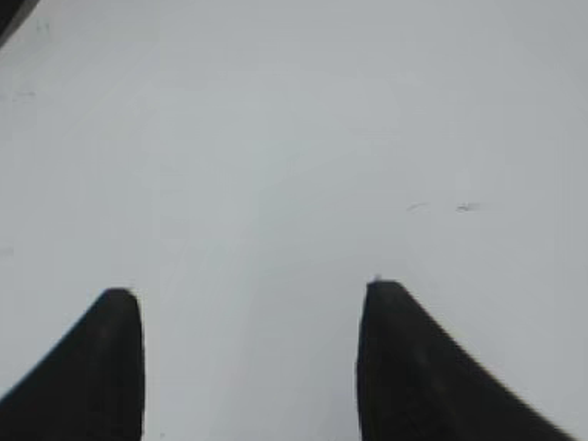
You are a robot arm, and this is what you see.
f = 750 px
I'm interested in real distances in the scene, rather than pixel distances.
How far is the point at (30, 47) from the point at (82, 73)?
They're about 3.8 centimetres apart.
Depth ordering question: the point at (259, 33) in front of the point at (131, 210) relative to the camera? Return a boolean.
False
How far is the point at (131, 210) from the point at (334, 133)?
Straight line: 11.9 centimetres.
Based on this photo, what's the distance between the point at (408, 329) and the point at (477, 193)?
Around 31.2 centimetres.
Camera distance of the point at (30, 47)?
Its depth is about 43.2 centimetres.
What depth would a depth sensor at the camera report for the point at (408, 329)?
It's about 10.3 centimetres away.
